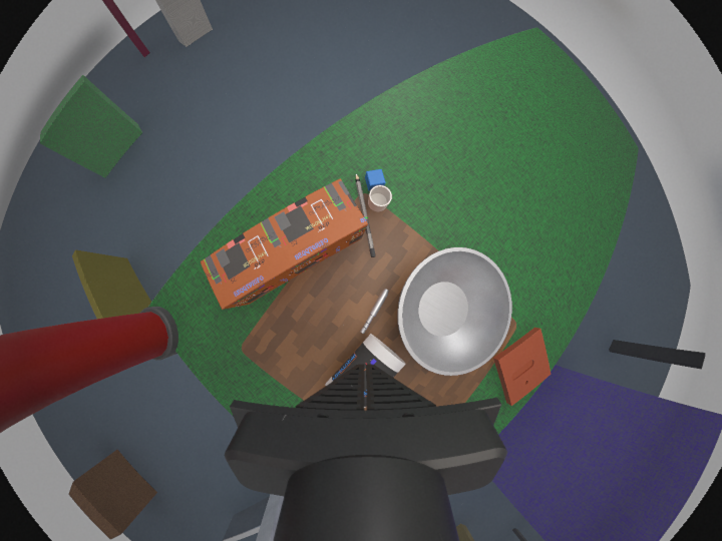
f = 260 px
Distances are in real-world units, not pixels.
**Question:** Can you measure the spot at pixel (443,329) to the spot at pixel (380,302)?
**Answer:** 108 millimetres

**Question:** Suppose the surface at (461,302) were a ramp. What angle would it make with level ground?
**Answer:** 1°

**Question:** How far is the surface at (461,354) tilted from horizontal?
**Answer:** 53°

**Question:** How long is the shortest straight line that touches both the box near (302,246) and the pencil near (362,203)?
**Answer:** 8 millimetres

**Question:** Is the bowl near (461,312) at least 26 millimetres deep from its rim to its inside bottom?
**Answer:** yes

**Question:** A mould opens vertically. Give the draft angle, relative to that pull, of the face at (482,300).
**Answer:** 45°

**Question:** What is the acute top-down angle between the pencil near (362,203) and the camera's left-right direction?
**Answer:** 79°

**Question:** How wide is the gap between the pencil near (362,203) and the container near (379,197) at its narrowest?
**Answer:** 5 millimetres

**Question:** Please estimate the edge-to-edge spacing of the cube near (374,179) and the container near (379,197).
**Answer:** 5 millimetres

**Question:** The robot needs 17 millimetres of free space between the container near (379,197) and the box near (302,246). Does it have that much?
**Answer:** yes

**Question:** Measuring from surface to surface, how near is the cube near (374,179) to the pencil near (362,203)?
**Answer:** 9 millimetres

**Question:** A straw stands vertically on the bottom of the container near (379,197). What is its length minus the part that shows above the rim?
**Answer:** 26 millimetres

